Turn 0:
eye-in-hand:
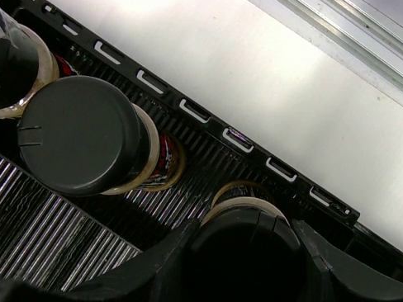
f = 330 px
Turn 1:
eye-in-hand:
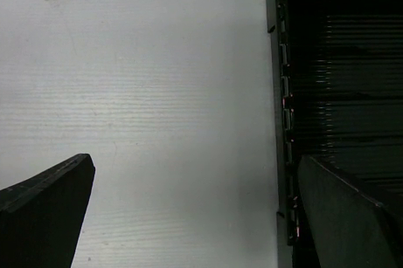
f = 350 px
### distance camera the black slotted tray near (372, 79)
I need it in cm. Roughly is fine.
33

